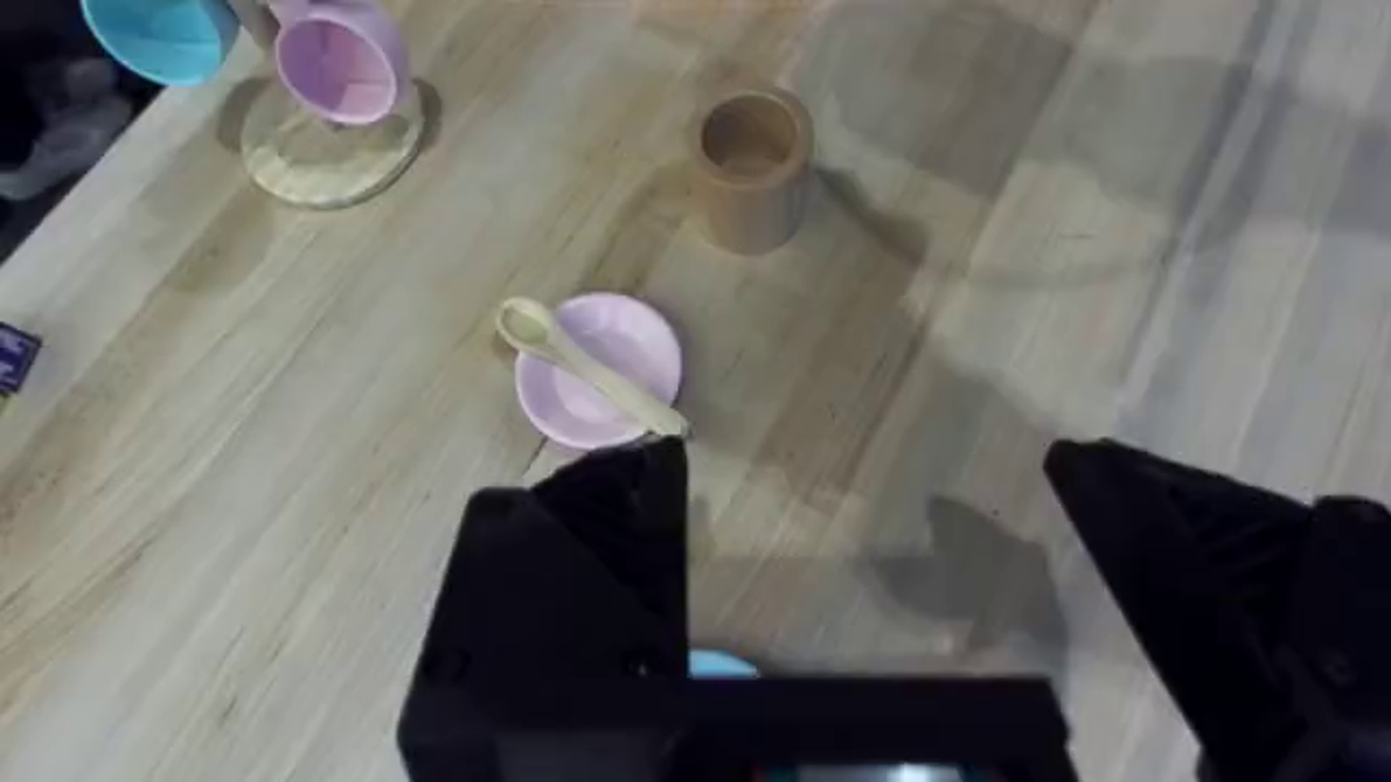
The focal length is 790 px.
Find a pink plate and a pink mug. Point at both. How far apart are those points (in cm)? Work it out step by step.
Pink plate: at (633, 339), depth ≈ 38.4 cm
Pink mug: at (337, 68), depth ≈ 38.3 cm
Offset in the image plane ≈ 19.4 cm
Depth offset = 38.4 - 38.3 = 0.1 cm
Distance = √(offset in the image plane² + depth offset²) = √(19.4² + 0.1²) = 19.4 cm
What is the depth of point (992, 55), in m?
0.44
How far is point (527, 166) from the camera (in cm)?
42.8
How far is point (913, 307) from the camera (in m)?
0.39
